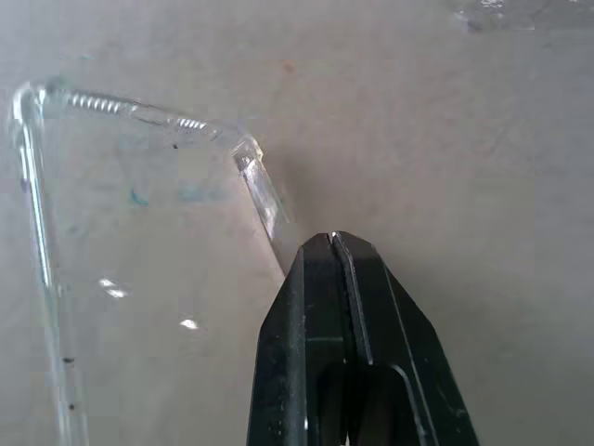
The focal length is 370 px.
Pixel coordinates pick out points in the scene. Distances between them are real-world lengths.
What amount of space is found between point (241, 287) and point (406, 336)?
0.181 ft

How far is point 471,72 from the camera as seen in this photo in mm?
132

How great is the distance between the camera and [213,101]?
12.9 centimetres

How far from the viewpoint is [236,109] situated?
128 mm

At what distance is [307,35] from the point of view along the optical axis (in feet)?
0.465

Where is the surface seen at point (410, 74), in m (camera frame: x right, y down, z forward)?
(0.041, -0.054, 0.132)

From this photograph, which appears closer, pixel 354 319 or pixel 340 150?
pixel 354 319

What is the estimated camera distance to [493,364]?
0.299 feet

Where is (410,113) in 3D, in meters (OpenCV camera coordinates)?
(0.039, -0.038, 0.126)

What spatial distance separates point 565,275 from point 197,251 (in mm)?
106

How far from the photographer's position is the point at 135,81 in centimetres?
13.3

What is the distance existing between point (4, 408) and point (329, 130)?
119mm

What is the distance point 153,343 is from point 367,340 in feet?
0.206

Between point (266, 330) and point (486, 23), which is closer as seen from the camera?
point (266, 330)

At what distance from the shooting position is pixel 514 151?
0.119m

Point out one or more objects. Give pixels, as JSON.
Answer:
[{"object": "clear plastic phone case", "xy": [138, 232]}]

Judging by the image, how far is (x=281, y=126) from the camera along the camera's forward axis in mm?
125

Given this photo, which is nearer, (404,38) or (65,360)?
(65,360)
